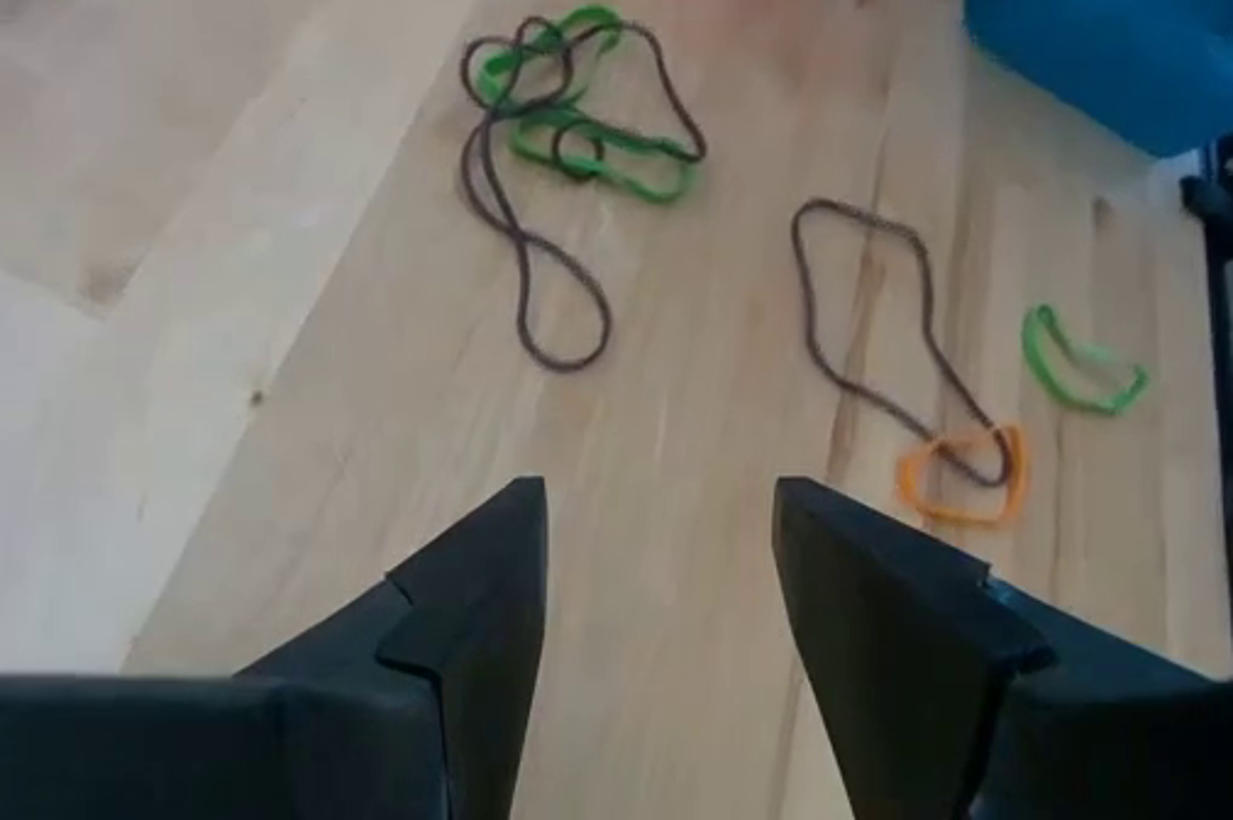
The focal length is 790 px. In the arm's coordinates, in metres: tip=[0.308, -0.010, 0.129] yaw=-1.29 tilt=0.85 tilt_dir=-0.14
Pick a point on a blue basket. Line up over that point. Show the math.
Blue basket: at (1146, 25)
Going straight down, the gripper lands at: (427, 629)
Offset right in the image ~ 0.322 m
Offset up in the image ~ 0.296 m
Image right, in the arm's axes = (cos(yaw), sin(yaw)) = (cos(-1.29), sin(-1.29)) = (0.277, -0.961)
Image up, in the arm's axes = (-sin(yaw), cos(yaw)) = (0.961, 0.277)
Move = offset right * image right + offset up * image up = 0.322 * (0.277, -0.961) + 0.296 * (0.961, 0.277) = (0.374, -0.227) m
Goal = tip + move = (0.308, -0.010) + (0.374, -0.227) = (0.682, -0.237) m
Length of the move = sqrt(0.374**2 + (-0.227)**2) = 0.437 m
Lined up to begin with (within 0.02 m)? 0.437 >= 0.02, so no
